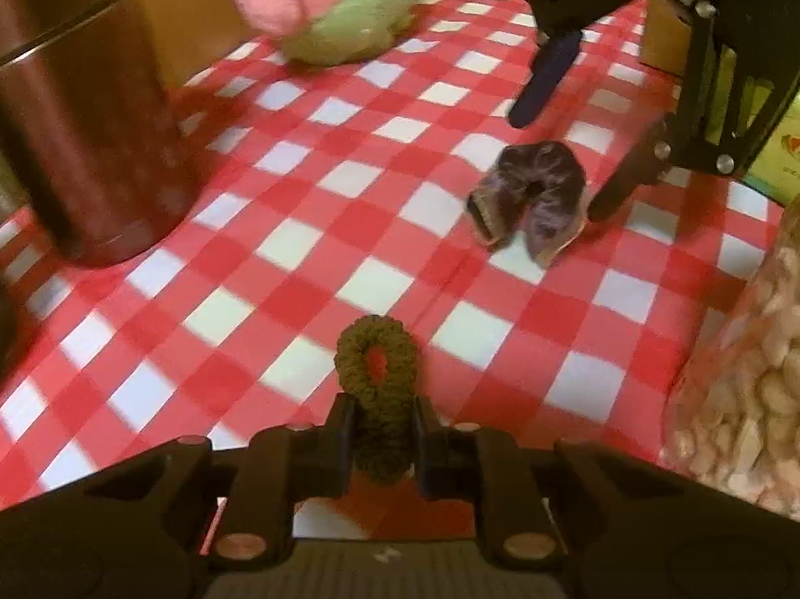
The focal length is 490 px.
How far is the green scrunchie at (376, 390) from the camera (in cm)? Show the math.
Actual span ≈ 5.5 cm
Opposite edges: (377, 315), (377, 481)
Apparent span = 481 − 315 = 166 px
Distance = focal length × actual span ÷ apparent span = 490 × 5.5 ÷ 166 = 16.2 cm
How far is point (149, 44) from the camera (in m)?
0.235
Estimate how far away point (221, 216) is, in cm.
27.8
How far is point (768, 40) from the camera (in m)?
0.125
